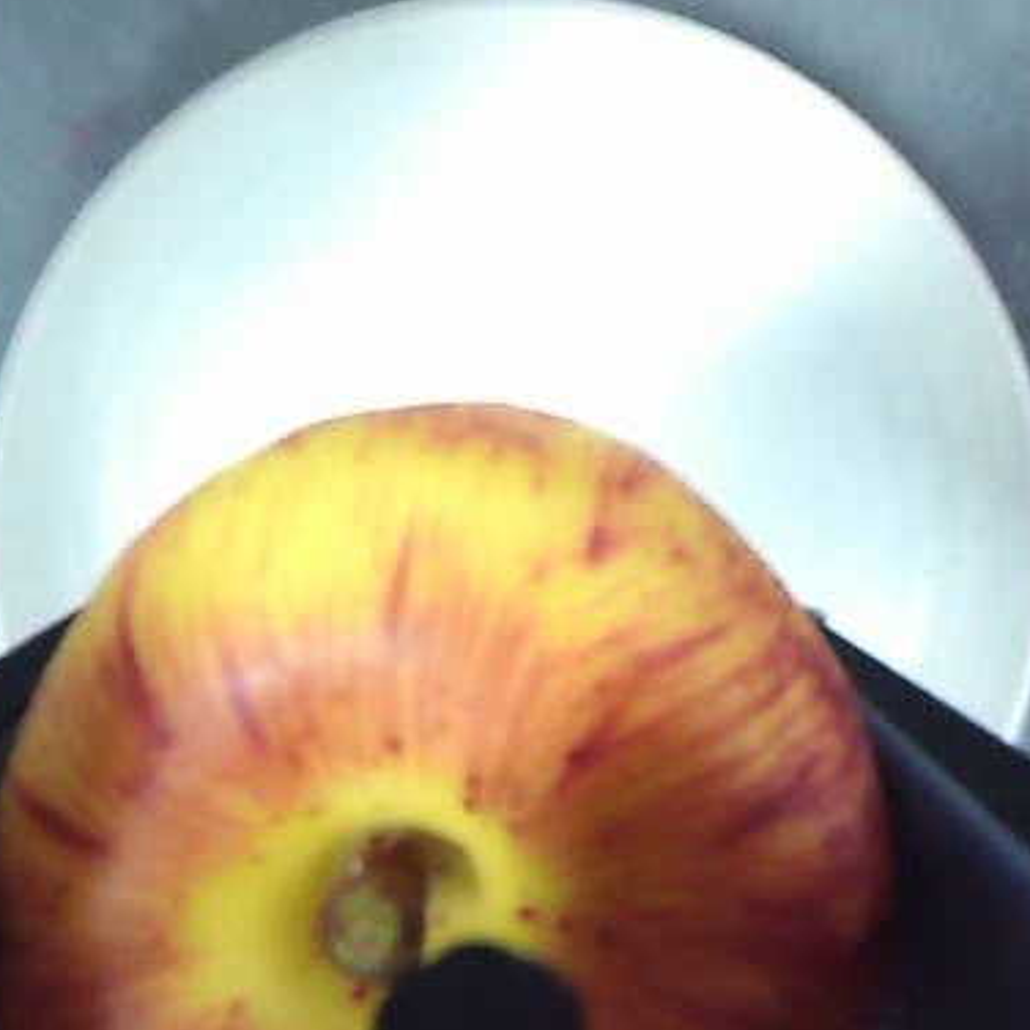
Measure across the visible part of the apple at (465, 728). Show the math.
Real size ≈ 6.3 cm
Opposite edges: (23, 728), (864, 728)
Size in the image = 864 - 23 = 841 px
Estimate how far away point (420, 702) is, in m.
0.08
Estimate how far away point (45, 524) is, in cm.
25.2
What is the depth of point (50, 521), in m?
0.25
